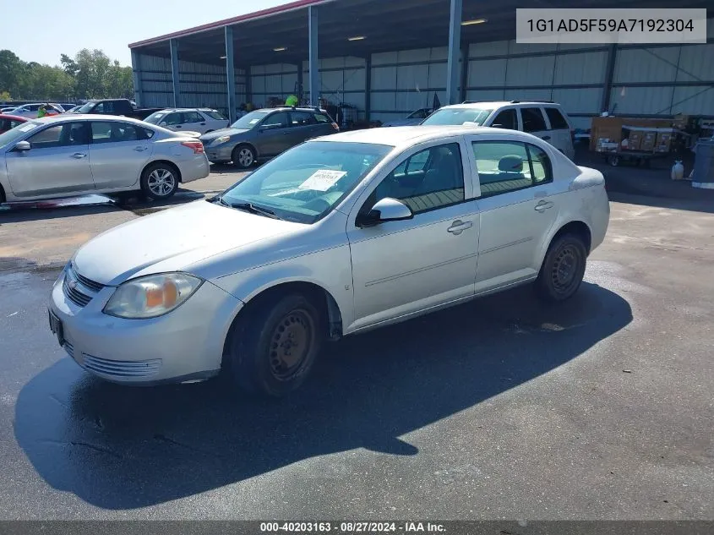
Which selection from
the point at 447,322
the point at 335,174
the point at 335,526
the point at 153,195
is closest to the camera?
the point at 335,526

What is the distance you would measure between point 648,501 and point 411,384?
1.56 metres

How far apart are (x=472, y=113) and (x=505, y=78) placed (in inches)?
657

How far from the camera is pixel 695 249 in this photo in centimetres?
746

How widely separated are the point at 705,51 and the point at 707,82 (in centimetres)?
106

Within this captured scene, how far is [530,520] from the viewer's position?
2557 millimetres

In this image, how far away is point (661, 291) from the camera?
19.0 ft

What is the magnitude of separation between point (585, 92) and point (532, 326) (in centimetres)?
2176

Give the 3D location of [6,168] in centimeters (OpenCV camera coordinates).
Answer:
(-552, -156, 894)

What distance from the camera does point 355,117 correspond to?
3247 centimetres

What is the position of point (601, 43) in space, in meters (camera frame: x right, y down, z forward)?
(9.59, -8.79, 22.30)

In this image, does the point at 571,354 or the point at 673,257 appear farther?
the point at 673,257

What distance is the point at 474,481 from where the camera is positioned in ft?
9.27

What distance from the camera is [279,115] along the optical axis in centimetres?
1603

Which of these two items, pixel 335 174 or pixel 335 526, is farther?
pixel 335 174

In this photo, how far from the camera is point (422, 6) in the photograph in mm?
19844

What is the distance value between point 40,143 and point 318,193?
734 cm

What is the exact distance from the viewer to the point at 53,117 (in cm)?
955

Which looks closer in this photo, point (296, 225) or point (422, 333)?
point (296, 225)

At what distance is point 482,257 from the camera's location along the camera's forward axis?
175 inches

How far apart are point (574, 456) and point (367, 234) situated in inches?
70.4

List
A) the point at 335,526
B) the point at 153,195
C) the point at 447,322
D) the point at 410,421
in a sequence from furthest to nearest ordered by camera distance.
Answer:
the point at 153,195 → the point at 447,322 → the point at 410,421 → the point at 335,526

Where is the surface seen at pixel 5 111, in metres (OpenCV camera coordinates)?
(-16.63, -7.39, 26.86)
